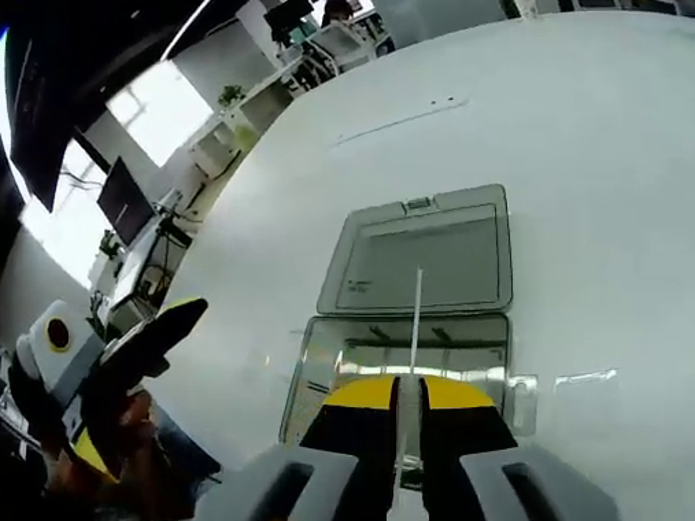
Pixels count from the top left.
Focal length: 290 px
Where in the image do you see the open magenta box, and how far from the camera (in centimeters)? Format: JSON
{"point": null, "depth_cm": null}
Point to the open lid. Format: JSON
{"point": [422, 261]}
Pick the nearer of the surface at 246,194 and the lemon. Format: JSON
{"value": null}
At which pixel can you see a white table, and how far away, in centimeters? Format: JSON
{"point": [623, 161], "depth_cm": 18.3}
